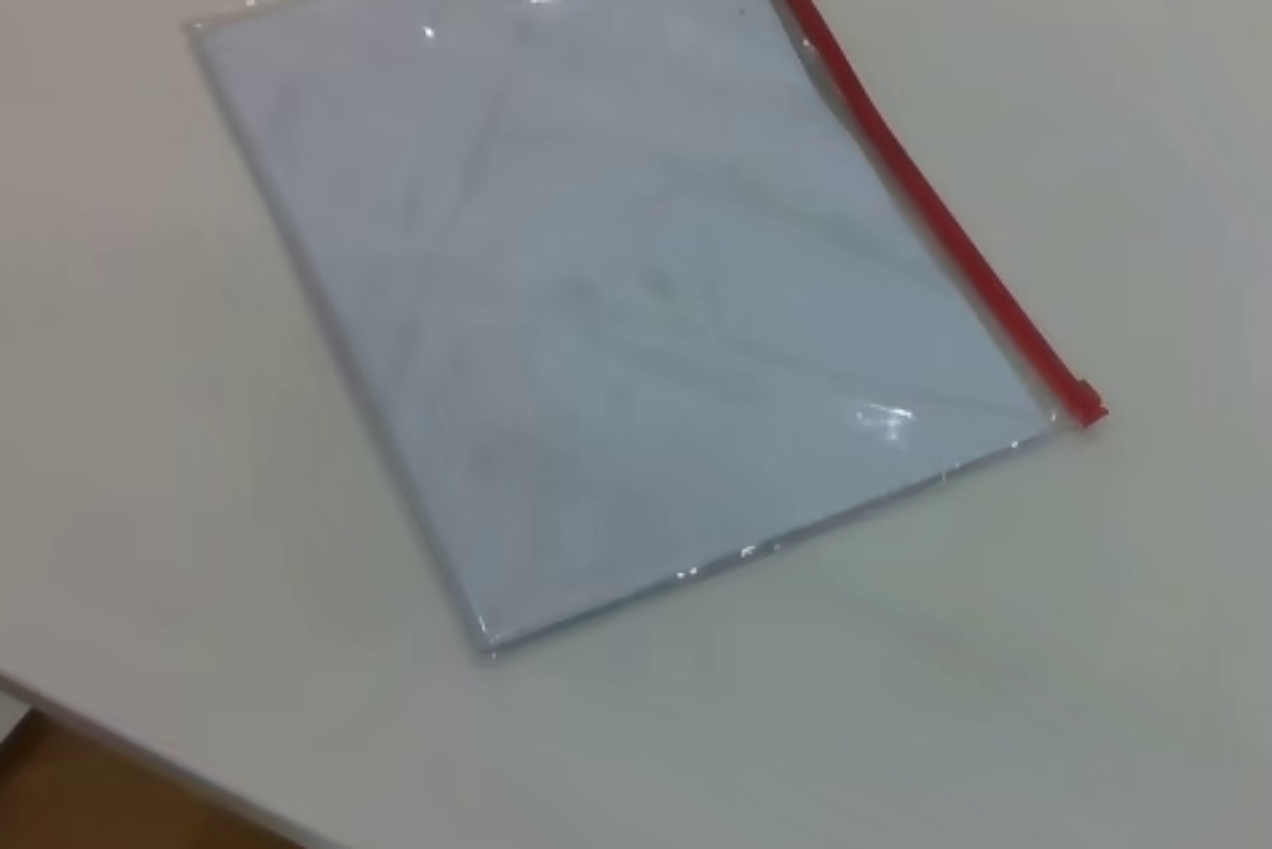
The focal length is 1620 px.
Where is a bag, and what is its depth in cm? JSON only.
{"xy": [609, 271], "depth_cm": 61.5}
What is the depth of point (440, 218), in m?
0.624
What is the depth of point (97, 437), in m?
0.561
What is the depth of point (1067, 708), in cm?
52.9
